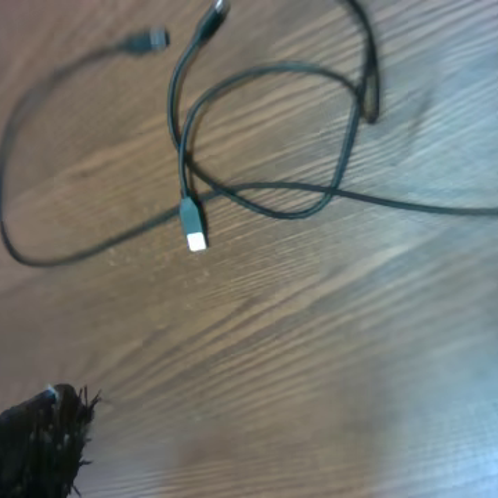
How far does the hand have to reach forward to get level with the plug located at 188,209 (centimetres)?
25.5 centimetres
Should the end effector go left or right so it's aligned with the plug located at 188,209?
Left
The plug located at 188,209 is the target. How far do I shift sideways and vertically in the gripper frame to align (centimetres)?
Left: 10.0 centimetres / down: 4.7 centimetres
